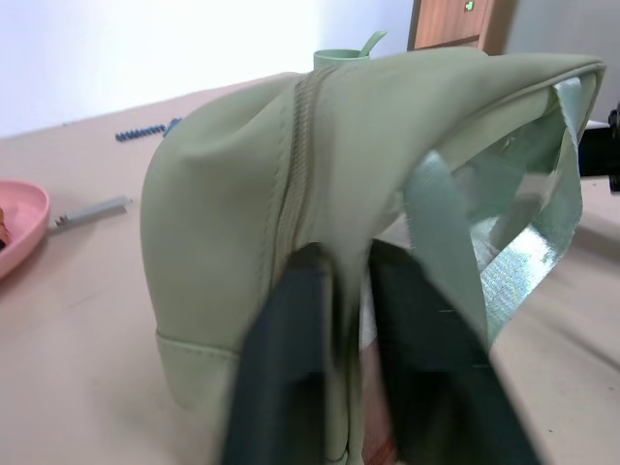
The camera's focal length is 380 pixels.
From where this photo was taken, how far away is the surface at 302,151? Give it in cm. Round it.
roughly 10 centimetres
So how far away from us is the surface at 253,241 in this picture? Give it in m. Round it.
roughly 0.11 metres
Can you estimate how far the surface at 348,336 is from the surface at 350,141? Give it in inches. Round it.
roughly 2 inches
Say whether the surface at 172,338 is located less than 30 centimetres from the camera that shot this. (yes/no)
yes
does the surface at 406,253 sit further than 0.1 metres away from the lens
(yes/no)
no
